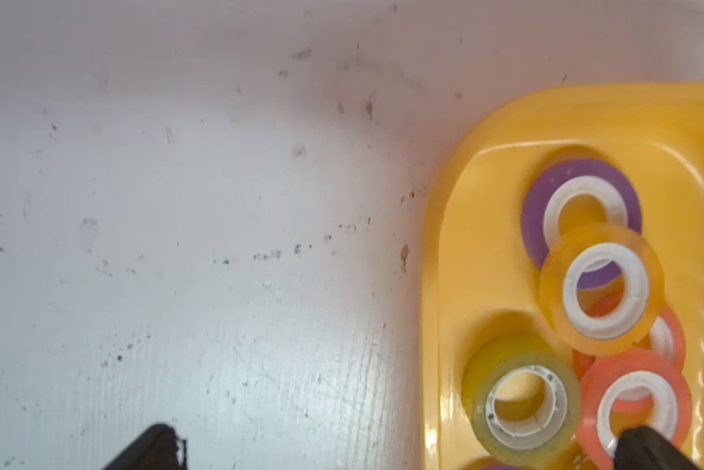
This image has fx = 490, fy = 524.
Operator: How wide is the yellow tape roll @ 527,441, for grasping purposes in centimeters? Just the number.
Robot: 4.9
